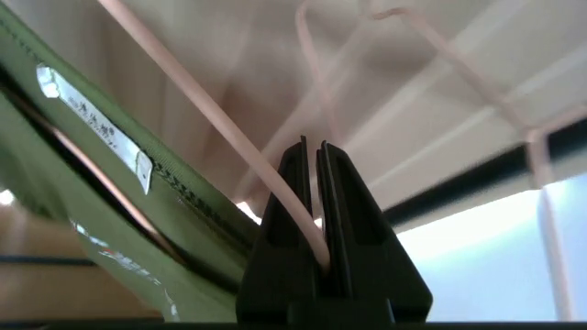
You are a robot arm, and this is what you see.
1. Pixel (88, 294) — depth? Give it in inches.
32.5 inches
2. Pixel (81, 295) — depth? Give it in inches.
31.9 inches
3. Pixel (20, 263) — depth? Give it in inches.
30.0 inches
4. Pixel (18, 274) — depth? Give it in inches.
29.6 inches
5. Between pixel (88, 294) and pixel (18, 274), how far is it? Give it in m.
0.170 metres
